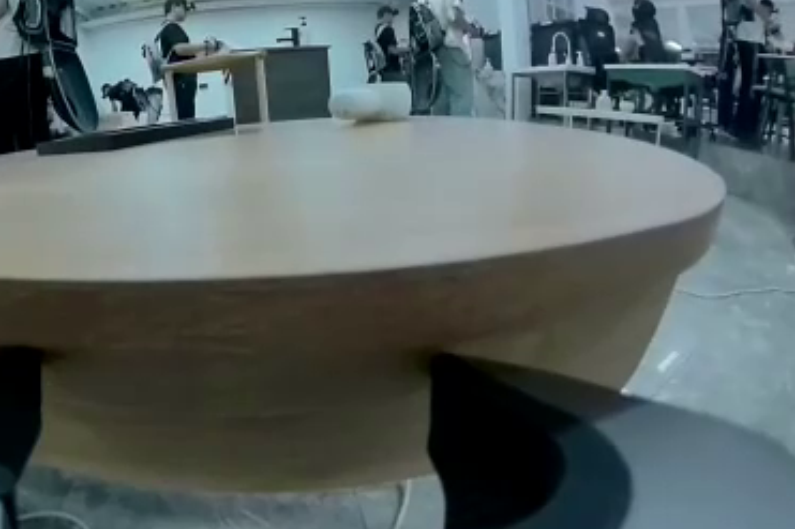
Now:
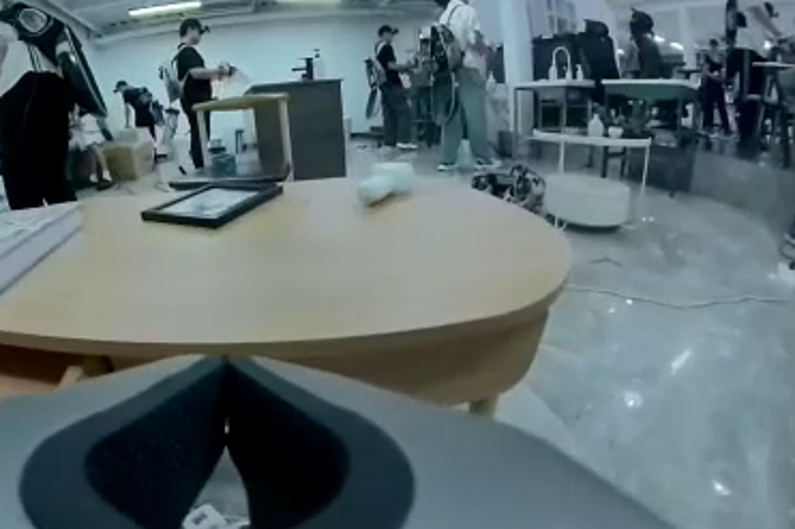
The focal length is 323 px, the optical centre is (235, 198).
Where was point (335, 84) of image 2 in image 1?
[321, 51]
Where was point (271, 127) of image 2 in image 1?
[248, 91]
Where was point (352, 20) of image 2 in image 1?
[347, 7]
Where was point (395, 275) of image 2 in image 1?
[387, 167]
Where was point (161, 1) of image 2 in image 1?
out of view
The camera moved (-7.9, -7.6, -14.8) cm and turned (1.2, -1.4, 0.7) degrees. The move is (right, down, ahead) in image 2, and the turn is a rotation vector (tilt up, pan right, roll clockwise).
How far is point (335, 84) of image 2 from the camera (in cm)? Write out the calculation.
Same point in image 1: (321, 51)
Lens distortion: too large to triangulate
Estimated depth ≈ 152.7 cm
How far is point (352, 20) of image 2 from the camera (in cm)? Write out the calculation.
Same point in image 1: (347, 7)
Lens distortion: too large to triangulate
Estimated depth ≈ 464.1 cm
